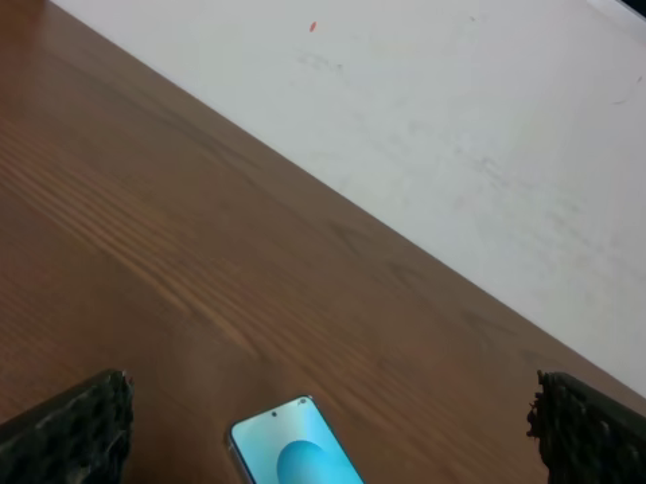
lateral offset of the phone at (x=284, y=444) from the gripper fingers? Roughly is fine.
That's 28 mm to the left.
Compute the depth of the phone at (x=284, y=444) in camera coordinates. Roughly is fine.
I'd say 262 mm.
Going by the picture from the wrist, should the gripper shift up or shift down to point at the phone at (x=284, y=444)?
Camera frame says down.
